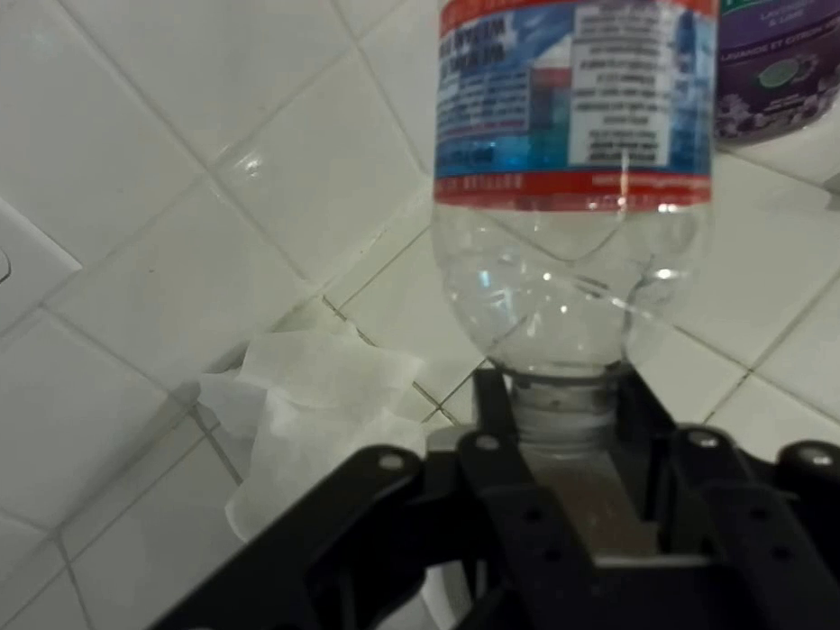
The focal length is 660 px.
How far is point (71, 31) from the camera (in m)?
0.282
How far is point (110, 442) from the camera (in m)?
0.391
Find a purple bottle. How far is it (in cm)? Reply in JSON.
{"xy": [791, 41], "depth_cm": 32.5}
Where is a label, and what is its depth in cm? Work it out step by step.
Location: (575, 86)
Endpoints: (438, 105), (711, 105)
Apparent size = 711 - 438 = 273 px
Real size ≈ 5.7 cm
Distance from the camera = focal length * real size / apparent size = 660 * 5.7 / 273 = 13.8 cm
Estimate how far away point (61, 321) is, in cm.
33.9
